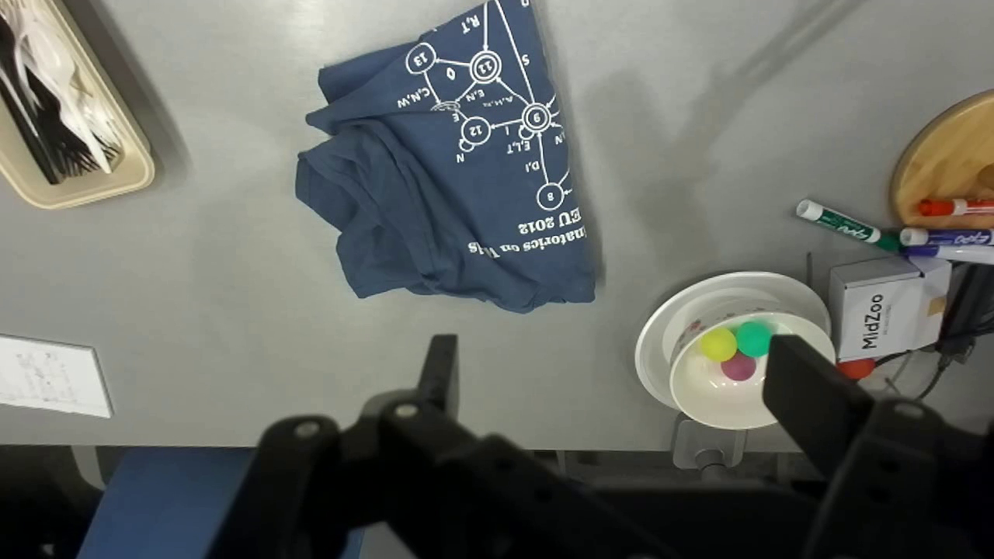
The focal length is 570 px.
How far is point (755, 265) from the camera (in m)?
0.641
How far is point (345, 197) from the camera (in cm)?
59.5
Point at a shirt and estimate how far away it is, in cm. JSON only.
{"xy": [497, 178], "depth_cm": 55.6}
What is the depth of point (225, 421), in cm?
81.5
